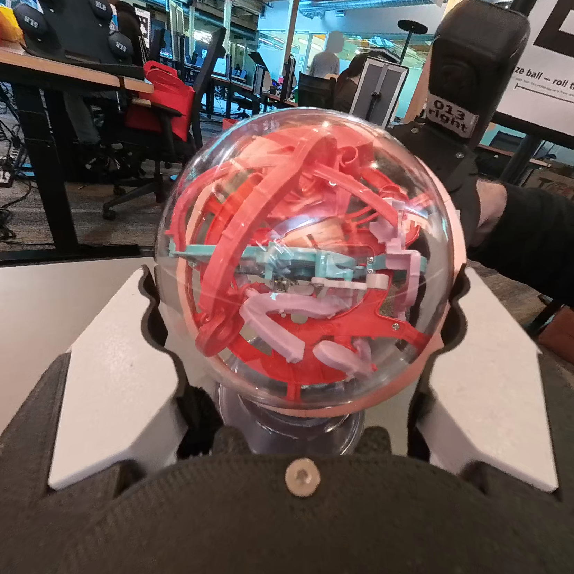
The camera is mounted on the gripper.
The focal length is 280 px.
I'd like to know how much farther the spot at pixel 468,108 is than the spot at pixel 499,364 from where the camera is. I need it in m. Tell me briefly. It's 0.100 metres deeper.
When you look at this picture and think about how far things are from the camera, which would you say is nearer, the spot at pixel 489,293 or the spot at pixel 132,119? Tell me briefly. The spot at pixel 489,293 is the nearer one.
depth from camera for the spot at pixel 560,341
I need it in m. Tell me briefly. Approximately 1.511 metres.
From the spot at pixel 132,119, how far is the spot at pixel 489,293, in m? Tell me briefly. The distance is about 1.790 metres.
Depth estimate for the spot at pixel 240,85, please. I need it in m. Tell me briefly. 4.196 metres from the camera.
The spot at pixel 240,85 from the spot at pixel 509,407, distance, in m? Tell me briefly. roughly 5.199 metres
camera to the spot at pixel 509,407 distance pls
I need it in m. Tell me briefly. About 0.061 metres.
